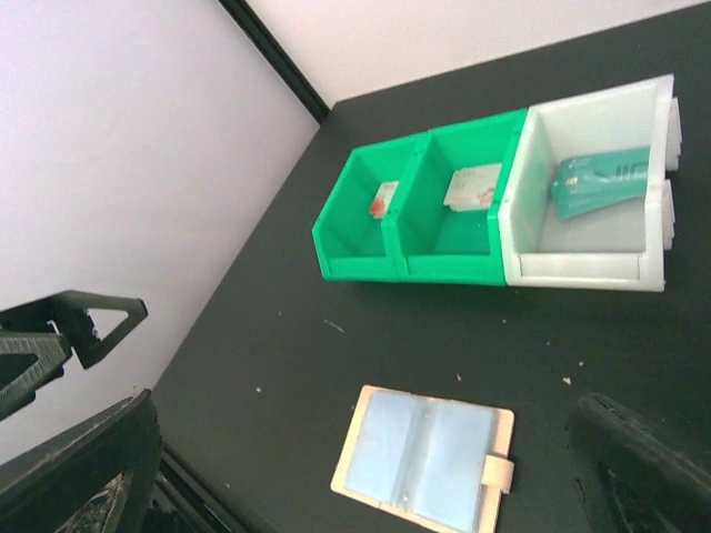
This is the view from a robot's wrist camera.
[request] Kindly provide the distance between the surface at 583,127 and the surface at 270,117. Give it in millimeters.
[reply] About 638 mm.
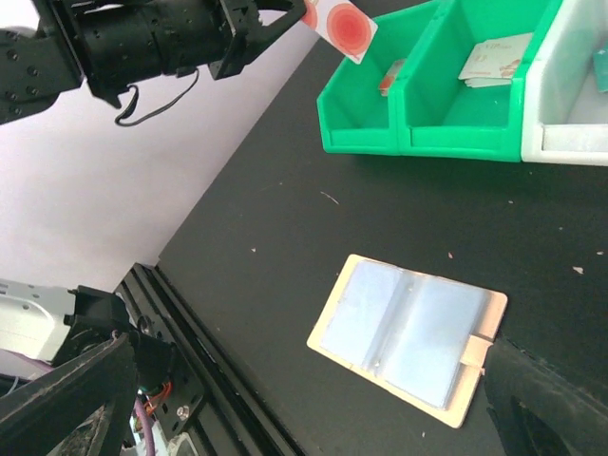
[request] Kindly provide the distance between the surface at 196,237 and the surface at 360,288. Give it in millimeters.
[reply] About 369 mm.
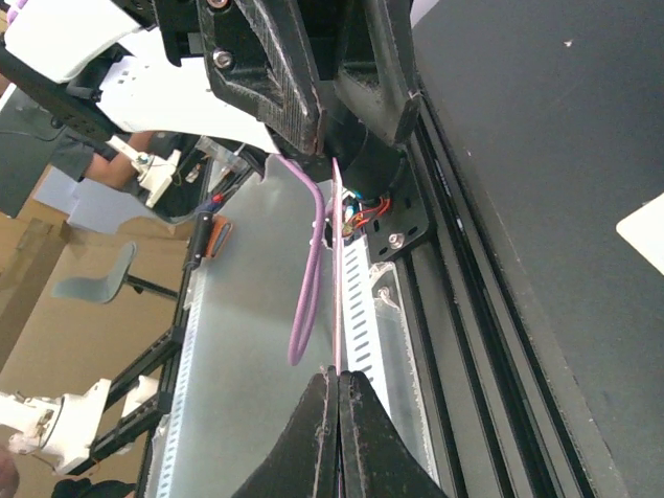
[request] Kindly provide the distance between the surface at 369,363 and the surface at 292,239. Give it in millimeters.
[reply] About 253 mm.
